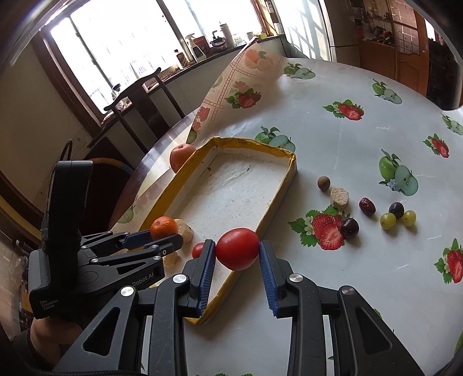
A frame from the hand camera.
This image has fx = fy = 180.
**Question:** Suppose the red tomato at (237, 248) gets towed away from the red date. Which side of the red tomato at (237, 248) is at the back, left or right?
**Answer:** Right

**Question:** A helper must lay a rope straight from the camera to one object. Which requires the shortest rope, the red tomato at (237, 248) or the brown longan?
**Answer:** The red tomato

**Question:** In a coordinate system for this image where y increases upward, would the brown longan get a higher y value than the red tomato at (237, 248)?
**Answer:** Yes

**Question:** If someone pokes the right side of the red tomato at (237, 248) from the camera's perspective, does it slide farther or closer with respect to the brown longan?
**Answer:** Farther

